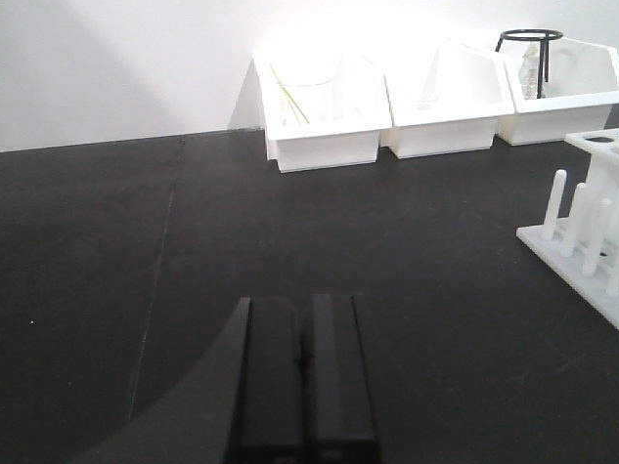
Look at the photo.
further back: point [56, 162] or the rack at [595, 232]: point [56, 162]
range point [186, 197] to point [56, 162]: 26.7 cm
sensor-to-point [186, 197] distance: 57.7 cm
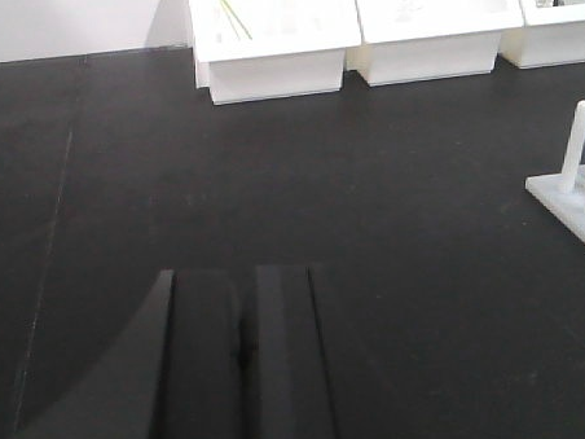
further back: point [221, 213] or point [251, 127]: point [251, 127]
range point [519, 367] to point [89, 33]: 63.0 cm
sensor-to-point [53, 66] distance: 72.6 cm
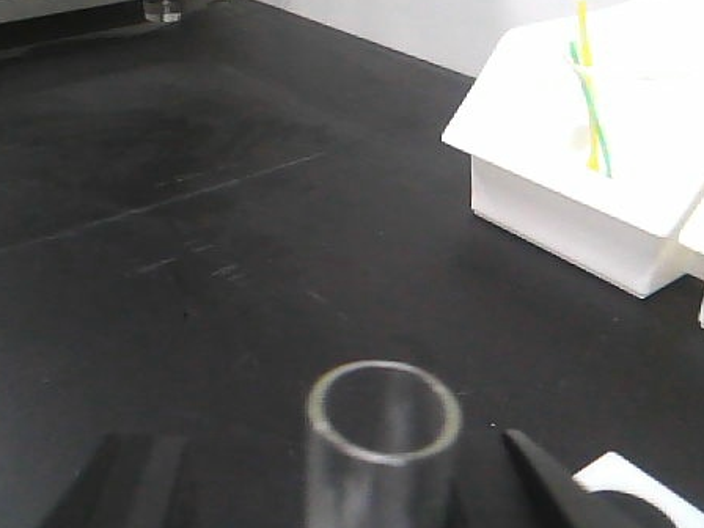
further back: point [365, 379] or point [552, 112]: point [552, 112]
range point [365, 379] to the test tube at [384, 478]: 2.1 cm
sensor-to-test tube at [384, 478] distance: 9.6 cm
